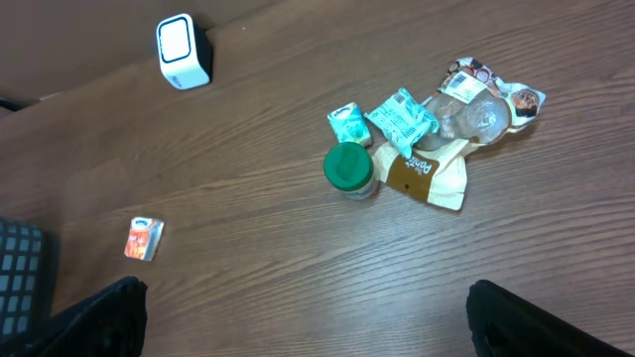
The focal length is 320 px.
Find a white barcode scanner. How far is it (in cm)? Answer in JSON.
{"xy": [186, 50], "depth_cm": 63.2}
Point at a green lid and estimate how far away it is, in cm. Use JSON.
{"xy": [347, 162], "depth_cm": 43.6}
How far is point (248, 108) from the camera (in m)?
0.626
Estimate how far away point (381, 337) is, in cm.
43.5
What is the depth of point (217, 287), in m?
0.539
